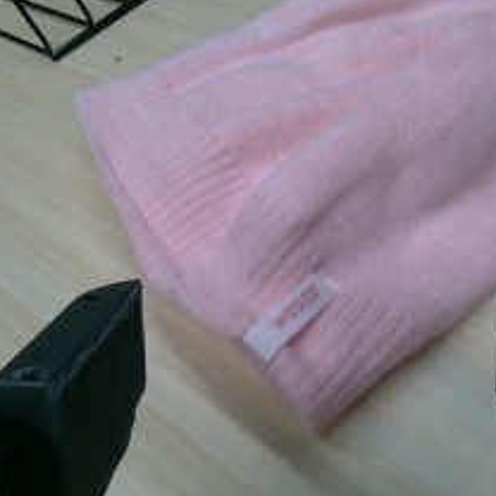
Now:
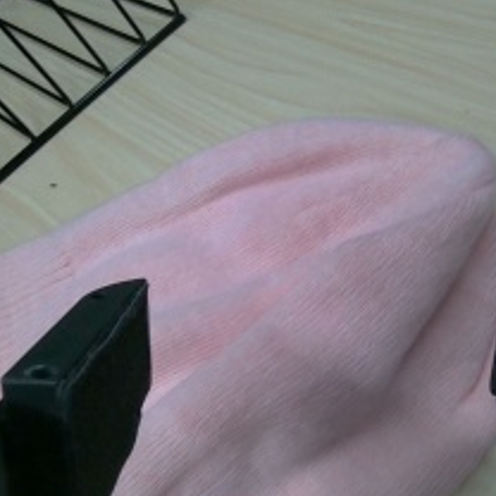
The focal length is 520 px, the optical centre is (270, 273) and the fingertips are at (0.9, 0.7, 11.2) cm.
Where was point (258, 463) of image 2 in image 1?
[392, 207]
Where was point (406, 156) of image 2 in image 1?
out of view
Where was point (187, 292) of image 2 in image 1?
[301, 91]
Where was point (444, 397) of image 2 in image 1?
out of view
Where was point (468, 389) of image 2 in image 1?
out of view
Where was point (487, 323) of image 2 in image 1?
out of view
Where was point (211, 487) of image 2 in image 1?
[357, 219]
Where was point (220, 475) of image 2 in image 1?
[365, 209]
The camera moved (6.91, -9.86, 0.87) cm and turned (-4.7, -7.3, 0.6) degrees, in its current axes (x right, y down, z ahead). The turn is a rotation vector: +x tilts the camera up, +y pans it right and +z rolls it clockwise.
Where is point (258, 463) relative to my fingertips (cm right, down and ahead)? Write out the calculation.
Same point in image 1: (392, 207)
Lens distortion: small
Without the rotation = (392, 207) rotated by (4.7, 7.3, -0.6) degrees = (466, 158)
Disparity in y = 158 - 463 = -305 px
Pixels from centre = 158 - 273 = -115 px
Depth = (focal length * move down - pixels from centre * move ahead) / disparity = (520 * (-9.86) - (-115) * 0.87) / (-305) = (-5127.2 - (-100.05)) / (-305) = -5027.15 / (-305) = 16.5 cm
Right of the camera = (x - centre x) * depth / focal length = (258 - 270) * 16.5 / 520 = -0.4 cm
Down from the camera = (y - centre y) * depth / focal length = (463 - 273) * 16.5 / 520 = 6.0 cm
Offset = (right, down, depth) - fingertips = (-0.4, 6.0, 16.5) - (0.9, 0.7, 11.2) = (-1.3, 5.3, 5.3) cm
Between the fingers? no
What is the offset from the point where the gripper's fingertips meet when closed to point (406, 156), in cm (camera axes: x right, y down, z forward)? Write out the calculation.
Same point in image 1: out of view, so can't triangulate
Estimated depth ≈ 19.6 cm
Right of the camera = (x - centre x) * depth / focal length = (406 - 270) * 19.6 / 520 = 5.1 cm
Down from the camera = (y - centre y) * depth / focal length = (156 - 273) * 19.6 / 520 = -4.4 cm
Offset = (right, down, depth) - fingertips = (5.1, -4.4, 19.6) - (0.9, 0.7, 11.2) = (4.2, -5.1, 8.4) cm
Between the fingers? no
